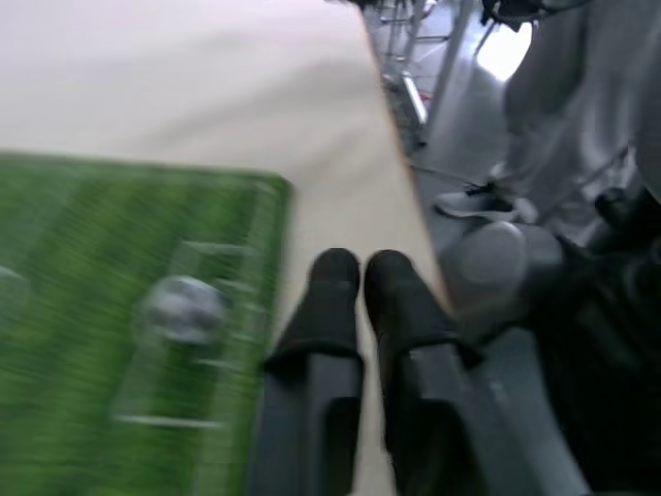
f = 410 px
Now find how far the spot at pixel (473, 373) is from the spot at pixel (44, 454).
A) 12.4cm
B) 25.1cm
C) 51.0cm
A) 12.4cm

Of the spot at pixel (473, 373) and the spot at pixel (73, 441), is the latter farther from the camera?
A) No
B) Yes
B) Yes

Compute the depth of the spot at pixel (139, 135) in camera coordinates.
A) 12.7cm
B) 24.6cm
B) 24.6cm

